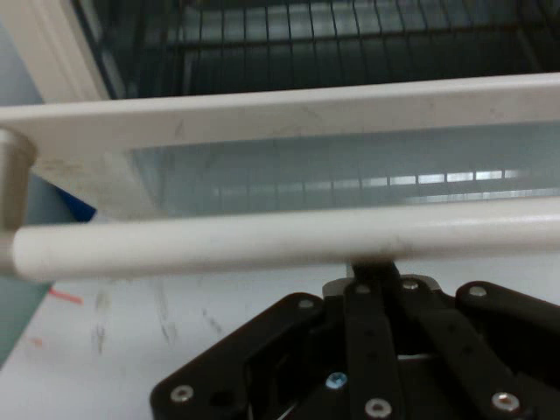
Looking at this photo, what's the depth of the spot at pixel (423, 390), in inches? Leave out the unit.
4.3
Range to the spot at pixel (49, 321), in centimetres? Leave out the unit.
42.1
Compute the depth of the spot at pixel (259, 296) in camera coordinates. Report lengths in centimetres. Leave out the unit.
43.4
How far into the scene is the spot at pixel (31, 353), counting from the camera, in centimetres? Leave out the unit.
40.3
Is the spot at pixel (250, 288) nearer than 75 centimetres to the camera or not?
Yes.
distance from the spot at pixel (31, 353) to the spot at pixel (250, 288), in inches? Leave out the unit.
6.8
